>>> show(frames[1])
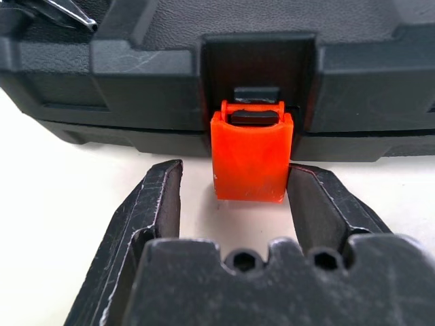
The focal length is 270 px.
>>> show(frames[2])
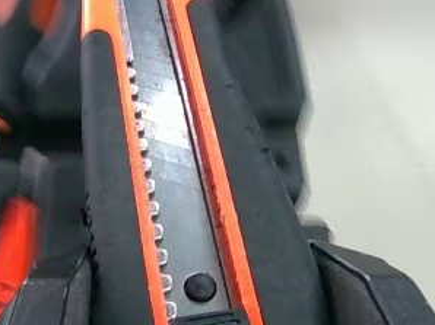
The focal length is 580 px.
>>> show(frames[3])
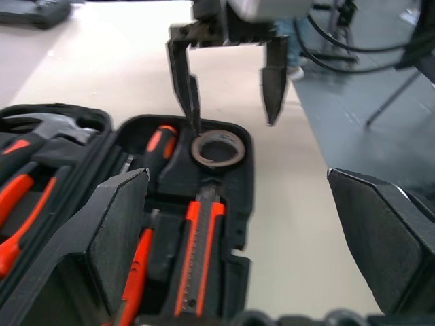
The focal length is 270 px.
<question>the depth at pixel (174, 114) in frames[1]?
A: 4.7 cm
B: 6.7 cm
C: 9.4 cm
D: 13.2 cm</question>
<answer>C: 9.4 cm</answer>
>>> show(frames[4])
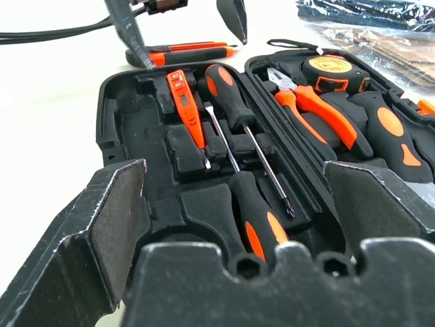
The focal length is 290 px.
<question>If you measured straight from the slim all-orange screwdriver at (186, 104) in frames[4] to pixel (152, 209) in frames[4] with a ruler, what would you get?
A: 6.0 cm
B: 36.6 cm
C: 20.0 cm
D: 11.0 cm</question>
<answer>D: 11.0 cm</answer>
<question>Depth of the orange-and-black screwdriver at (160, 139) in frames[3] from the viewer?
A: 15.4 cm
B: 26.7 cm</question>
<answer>B: 26.7 cm</answer>
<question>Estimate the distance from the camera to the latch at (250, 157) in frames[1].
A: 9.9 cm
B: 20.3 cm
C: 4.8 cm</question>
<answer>A: 9.9 cm</answer>
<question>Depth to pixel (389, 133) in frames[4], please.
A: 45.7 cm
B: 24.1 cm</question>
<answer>B: 24.1 cm</answer>
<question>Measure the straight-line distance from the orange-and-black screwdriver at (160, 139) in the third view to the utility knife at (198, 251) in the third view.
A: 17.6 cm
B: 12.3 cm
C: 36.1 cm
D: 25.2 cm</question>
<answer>B: 12.3 cm</answer>
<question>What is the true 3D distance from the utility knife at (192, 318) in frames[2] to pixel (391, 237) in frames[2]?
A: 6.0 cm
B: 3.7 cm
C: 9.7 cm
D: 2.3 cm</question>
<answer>C: 9.7 cm</answer>
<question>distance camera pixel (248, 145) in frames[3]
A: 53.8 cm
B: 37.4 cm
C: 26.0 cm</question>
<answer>C: 26.0 cm</answer>
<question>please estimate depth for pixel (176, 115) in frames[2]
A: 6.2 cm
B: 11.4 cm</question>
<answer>B: 11.4 cm</answer>
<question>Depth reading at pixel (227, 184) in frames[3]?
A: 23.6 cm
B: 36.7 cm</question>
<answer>A: 23.6 cm</answer>
